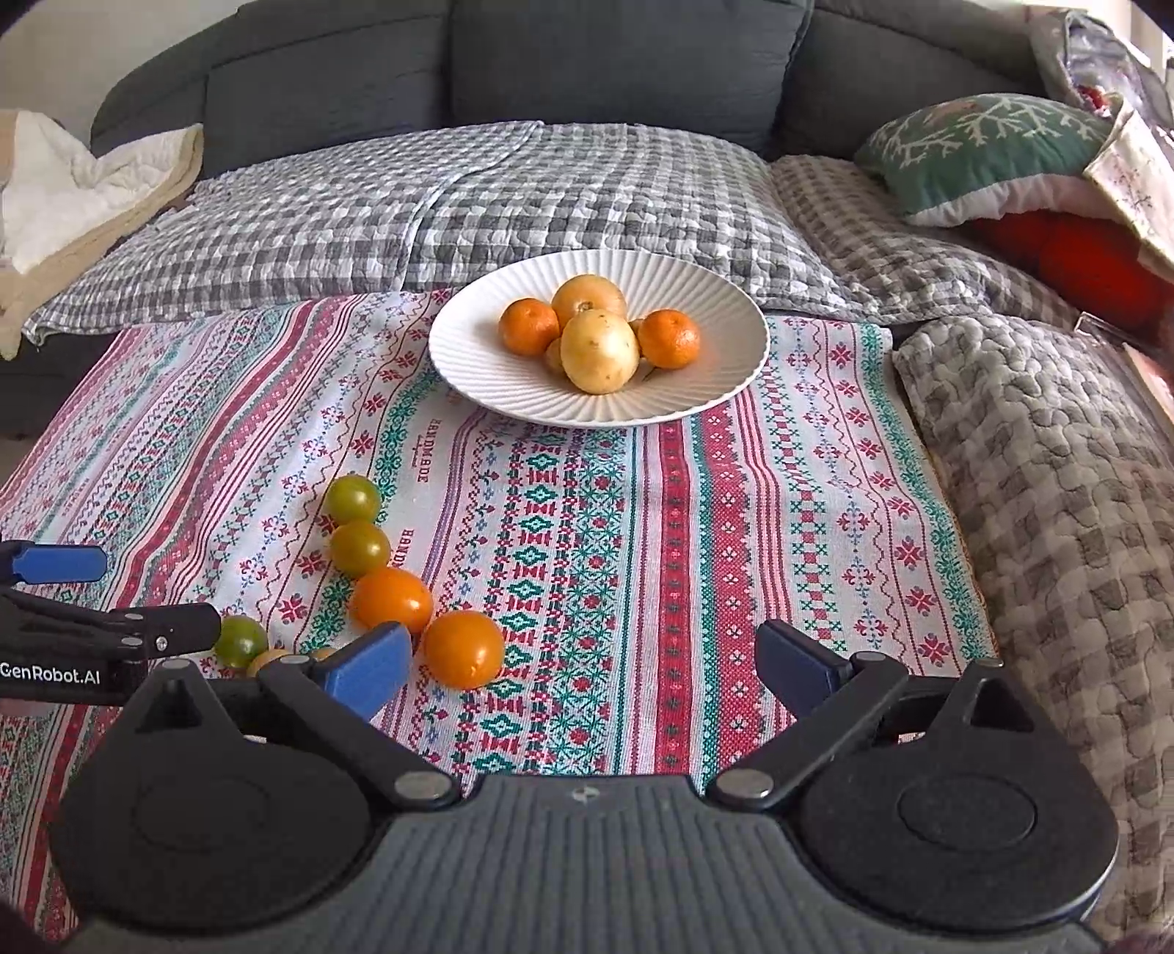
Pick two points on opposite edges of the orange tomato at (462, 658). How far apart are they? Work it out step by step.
True size ≈ 3.1 cm
Opposite edges: (462, 610), (462, 689)
Size in the image = 689 - 610 = 79 px
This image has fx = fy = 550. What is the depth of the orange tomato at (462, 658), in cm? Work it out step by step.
Depth = focal length × true size / size in the image = 550 × 3.1 / 79 = 21.6 cm
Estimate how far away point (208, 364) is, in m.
0.390
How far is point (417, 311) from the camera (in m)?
0.404
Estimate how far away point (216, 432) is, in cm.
31.6
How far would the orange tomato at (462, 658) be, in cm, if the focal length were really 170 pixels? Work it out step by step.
Depth = focal length × true size / size in the image = 170 × 3.1 / 79 = 6.7 cm
